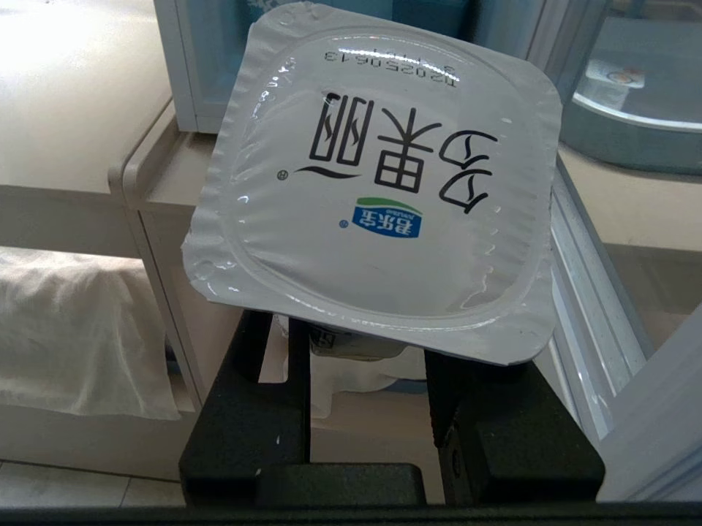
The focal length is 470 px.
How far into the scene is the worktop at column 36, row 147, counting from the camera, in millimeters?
514 millimetres.
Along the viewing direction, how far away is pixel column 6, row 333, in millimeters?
Depth: 807 millimetres.
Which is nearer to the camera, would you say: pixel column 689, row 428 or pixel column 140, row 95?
Pixel column 689, row 428 is the nearer one.
